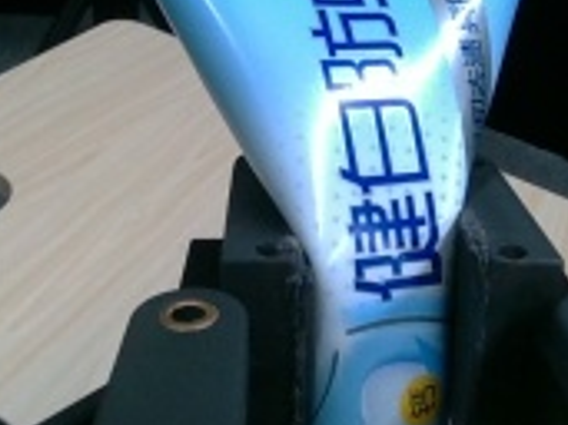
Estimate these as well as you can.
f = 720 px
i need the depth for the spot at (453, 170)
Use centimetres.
Around 8.7 centimetres.

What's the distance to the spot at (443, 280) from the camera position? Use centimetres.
Approximately 8.6 centimetres.

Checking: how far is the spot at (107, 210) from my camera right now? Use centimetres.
I'd say 44.7 centimetres.

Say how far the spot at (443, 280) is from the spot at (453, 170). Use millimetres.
It's about 13 millimetres.

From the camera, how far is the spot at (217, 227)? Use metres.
I'd estimate 0.449 metres.

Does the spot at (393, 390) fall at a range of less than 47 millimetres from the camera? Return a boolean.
False

